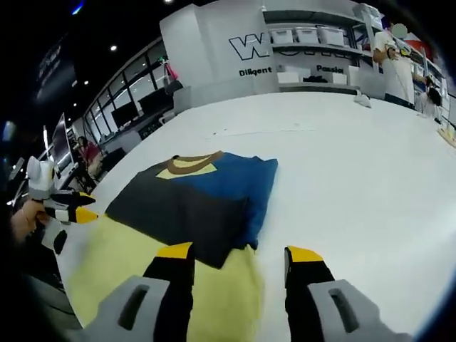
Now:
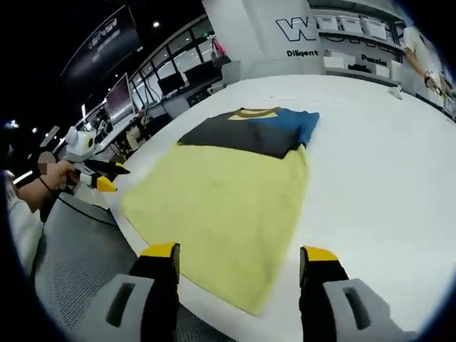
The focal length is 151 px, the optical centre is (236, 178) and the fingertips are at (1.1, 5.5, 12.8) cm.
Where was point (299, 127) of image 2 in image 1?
[246, 200]
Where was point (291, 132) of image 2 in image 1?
[231, 206]
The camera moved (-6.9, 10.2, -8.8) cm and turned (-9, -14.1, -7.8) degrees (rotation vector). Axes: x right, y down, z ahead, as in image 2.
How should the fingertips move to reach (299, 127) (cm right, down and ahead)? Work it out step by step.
Match in image 1: (246, 200)
Lens distortion: too large to triangulate
Depth ≈ 27.1 cm
Right of the camera ≈ 12.6 cm
Down from the camera ≈ -10.1 cm
Offset = (right, down, depth) - fingertips = (12.6, -10.1, 27.1) - (1.1, 5.5, 12.8) = (11.5, -15.6, 14.3) cm
Is that point where the fingertips would close? no
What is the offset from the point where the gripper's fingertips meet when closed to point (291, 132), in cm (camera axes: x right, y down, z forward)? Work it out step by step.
Match in image 1: (231, 206)
Lens distortion: too large to triangulate
Depth ≈ 27.4 cm
Right of the camera ≈ 10.7 cm
Down from the camera ≈ -9.2 cm
Offset = (right, down, depth) - fingertips = (10.7, -9.2, 27.4) - (1.1, 5.5, 12.8) = (9.6, -14.7, 14.6) cm
Is that point where the fingertips would close? no
